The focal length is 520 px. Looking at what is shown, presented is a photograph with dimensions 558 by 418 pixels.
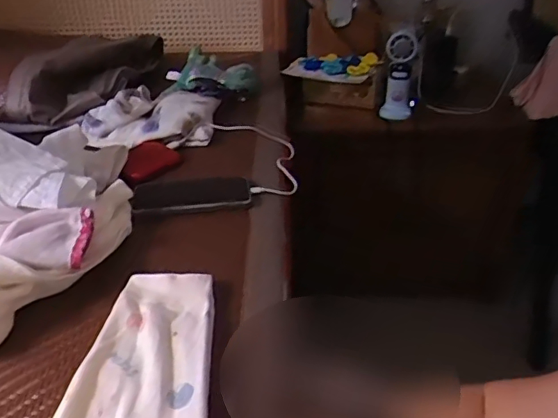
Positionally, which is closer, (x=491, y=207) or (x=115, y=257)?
(x=115, y=257)

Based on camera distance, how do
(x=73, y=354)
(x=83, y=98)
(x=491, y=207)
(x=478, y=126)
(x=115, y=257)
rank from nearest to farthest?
(x=73, y=354)
(x=115, y=257)
(x=83, y=98)
(x=478, y=126)
(x=491, y=207)

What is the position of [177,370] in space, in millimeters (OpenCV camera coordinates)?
(-90, 143, 459)

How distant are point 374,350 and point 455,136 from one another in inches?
23.62

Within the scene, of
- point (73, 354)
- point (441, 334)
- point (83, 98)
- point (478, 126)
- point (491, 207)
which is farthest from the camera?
point (441, 334)

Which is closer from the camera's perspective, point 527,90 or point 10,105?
point 10,105

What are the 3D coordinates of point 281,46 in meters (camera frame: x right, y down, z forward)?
(0.007, -0.391, 1.250)

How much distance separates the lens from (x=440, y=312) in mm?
1330

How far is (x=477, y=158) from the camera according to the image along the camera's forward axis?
3.586 feet

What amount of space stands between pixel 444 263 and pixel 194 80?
2.424ft

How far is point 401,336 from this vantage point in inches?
52.44

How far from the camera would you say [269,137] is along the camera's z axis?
881 millimetres

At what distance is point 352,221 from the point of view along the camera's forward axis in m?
1.21

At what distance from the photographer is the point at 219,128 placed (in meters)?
0.88

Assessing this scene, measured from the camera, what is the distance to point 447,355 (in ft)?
4.44

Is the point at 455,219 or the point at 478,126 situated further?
the point at 455,219

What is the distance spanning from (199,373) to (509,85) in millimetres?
964

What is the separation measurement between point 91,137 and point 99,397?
0.56 meters

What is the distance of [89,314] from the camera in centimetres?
53.7

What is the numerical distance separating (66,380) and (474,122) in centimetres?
90.0

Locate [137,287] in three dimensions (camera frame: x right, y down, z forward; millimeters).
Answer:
(-149, 83, 547)

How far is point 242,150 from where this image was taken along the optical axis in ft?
2.87

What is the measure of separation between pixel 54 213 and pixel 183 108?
0.37 m
